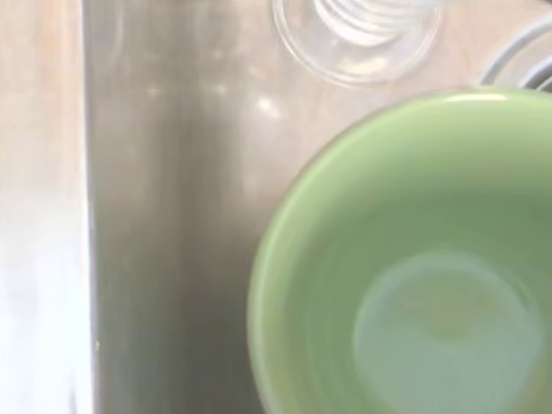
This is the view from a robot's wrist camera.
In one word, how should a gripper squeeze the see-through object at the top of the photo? Gently
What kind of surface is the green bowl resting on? The green bowl is resting on a shiny metal surface.
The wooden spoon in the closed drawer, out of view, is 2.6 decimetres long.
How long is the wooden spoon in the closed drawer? 2.6 decimetres
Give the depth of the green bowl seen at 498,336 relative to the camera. 15.6 inches
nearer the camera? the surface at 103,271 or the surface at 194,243 the surface at 103,271
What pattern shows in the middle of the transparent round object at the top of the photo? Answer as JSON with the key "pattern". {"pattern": "curved ridges"}
